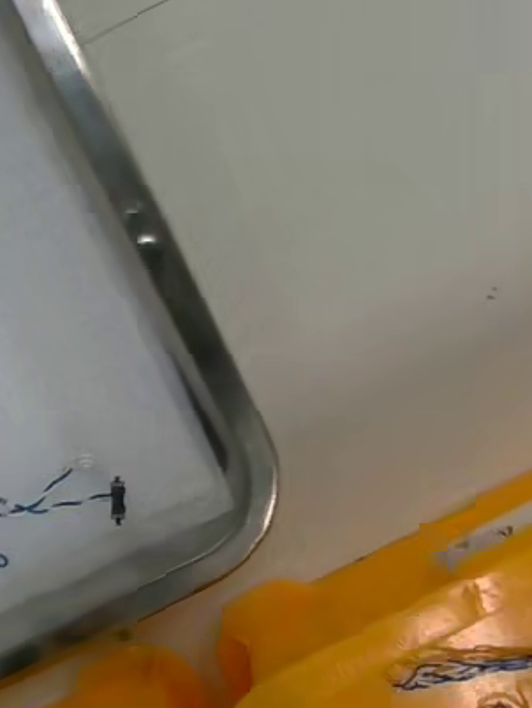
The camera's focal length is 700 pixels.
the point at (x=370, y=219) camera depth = 26 cm.
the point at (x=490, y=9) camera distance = 25 cm.
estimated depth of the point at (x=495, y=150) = 26 cm.
